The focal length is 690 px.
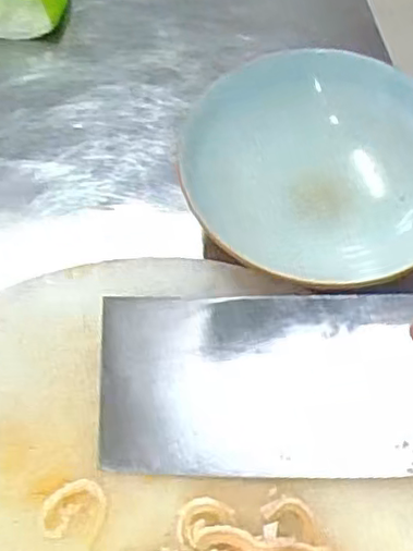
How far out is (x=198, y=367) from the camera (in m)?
0.456

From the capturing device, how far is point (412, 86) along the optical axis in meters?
0.549

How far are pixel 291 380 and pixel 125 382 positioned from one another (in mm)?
108

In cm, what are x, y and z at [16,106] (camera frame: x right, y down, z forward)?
(-17.3, -15.6, 66.9)

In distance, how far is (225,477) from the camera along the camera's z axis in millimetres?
447

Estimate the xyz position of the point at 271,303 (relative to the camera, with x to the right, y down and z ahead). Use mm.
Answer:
(43, 18, 452)

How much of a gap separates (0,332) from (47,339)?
3.3 cm

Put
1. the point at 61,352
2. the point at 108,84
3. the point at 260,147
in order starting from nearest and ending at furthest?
the point at 61,352 < the point at 260,147 < the point at 108,84

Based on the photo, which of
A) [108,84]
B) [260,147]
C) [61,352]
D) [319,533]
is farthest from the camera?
[108,84]

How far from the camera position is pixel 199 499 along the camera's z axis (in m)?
0.439

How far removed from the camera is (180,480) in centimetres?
44.9

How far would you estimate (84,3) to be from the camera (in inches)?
29.18

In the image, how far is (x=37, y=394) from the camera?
0.481m

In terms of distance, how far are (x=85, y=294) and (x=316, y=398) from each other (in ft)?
0.606

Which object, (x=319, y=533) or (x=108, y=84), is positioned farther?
(x=108, y=84)

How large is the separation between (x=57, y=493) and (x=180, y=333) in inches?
4.97

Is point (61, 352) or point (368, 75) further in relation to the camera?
point (368, 75)

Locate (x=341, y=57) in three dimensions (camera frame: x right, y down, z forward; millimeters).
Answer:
(113, -181, 572)

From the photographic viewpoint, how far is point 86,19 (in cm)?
73.1

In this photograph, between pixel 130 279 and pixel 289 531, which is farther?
pixel 130 279

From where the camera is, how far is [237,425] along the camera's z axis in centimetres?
45.1

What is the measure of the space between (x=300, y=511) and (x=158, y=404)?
11.4 cm

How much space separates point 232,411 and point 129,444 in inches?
2.76
